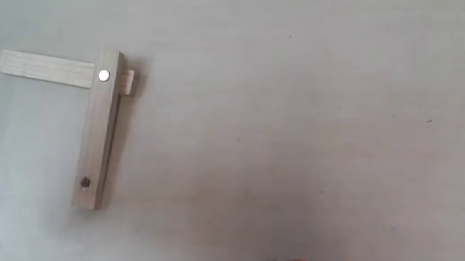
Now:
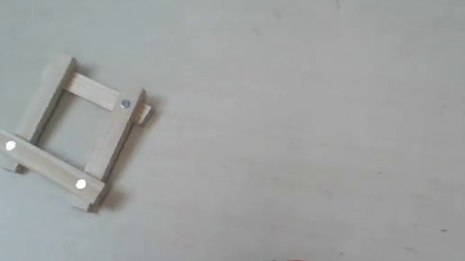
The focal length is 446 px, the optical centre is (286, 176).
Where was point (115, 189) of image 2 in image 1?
[118, 181]
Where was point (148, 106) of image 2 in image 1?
[131, 71]
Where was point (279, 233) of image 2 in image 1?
[313, 207]
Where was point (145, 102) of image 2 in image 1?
[127, 67]
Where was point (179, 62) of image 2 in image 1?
[156, 7]
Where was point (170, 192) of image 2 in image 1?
[179, 175]
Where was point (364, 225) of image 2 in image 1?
[415, 184]
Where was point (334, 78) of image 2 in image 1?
out of view
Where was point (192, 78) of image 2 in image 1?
[175, 26]
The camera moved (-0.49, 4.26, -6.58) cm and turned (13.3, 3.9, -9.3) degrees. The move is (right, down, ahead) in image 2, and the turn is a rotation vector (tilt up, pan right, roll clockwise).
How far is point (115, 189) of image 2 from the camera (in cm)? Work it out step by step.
Match in image 1: (118, 181)
Lens distortion: small
With the camera's turn undone = (118, 181) rotated by (-13.3, -3.9, 9.3) degrees = (71, 256)
Shift in y = 256 - 189 = 67 px
Pixels from centre = 256 - 176 = 80 px
Depth = (focal length * move down - pixels from centre * move ahead) / shift = (446 * 4.26 - 80 * (-6.58)) / 67 = (1899.96 - (-526.4)) / 67 = 2426.36 / 67 = 36.2 cm
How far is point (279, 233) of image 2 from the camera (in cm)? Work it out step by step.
Match in image 1: (313, 207)
Lens distortion: small
With the camera's turn undone = (313, 207) rotated by (-13.3, -3.9, 9.3) degrees = (269, 316)
Shift in y = 316 - 233 = 83 px
Pixels from centre = 316 - 176 = 140 px
Depth = (focal length * move down - pixels from centre * move ahead) / shift = (446 * 4.26 - 140 * (-6.58)) / 83 = (1899.96 - (-921.2)) / 83 = 2821.16 / 83 = 34.0 cm
